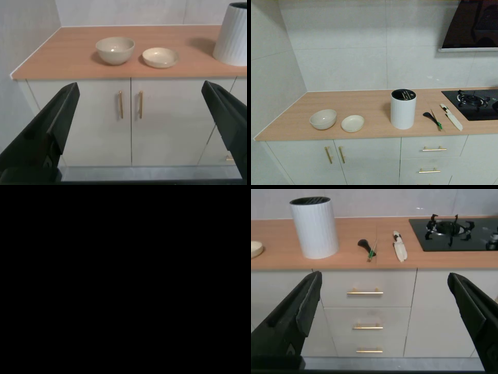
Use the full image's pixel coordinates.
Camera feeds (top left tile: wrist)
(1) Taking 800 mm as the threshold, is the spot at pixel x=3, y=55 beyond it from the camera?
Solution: nope
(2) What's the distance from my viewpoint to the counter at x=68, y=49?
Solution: About 757 mm.
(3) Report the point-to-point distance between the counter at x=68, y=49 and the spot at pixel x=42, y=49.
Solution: I'd say 118 mm.
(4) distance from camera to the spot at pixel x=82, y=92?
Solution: The depth is 651 mm.
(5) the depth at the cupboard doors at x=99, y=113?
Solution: That's 730 mm.
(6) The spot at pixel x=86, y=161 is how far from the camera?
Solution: Approximately 987 mm.
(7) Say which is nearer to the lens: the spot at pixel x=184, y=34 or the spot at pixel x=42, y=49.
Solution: The spot at pixel x=42, y=49 is in front.
